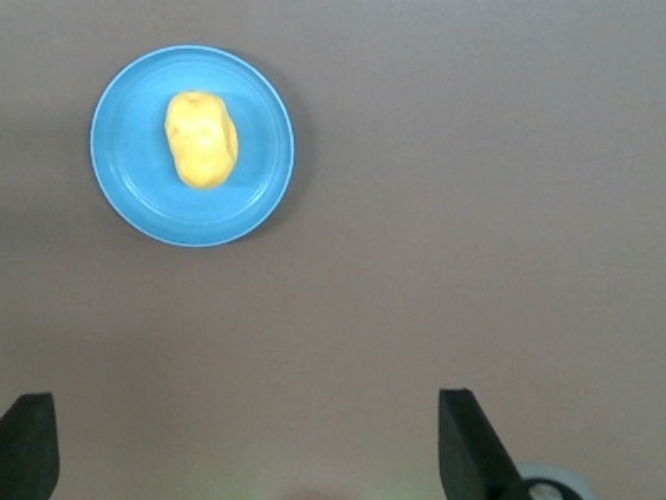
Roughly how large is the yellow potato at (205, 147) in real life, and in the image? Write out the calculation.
Real size ≈ 9.2 cm
Endpoints: (190, 92), (216, 187)
Apparent size = √((216 - 190)² + (187 - 92)²) = 98 px
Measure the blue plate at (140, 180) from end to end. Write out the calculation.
Real size ≈ 19.7 cm
Endpoints: (91, 145), (292, 145)
Apparent size = 292 - 91 = 201 px
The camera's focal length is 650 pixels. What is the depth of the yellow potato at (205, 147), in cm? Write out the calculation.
Distance = focal length · real size / apparent size = 650 · 9.2 / 98 = 61.0 cm
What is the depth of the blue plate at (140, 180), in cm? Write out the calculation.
Distance = focal length · real size / apparent size = 650 · 19.7 / 201 = 63.7 cm
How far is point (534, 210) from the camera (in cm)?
64.6
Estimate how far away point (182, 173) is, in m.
0.612
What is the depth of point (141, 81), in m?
0.629
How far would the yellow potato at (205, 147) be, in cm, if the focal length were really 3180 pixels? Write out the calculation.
Distance = focal length · real size / apparent size = 3180 · 9.2 / 98 = 298.5 cm
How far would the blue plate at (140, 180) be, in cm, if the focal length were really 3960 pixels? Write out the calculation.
Distance = focal length · real size / apparent size = 3960 · 19.7 / 201 = 388.1 cm
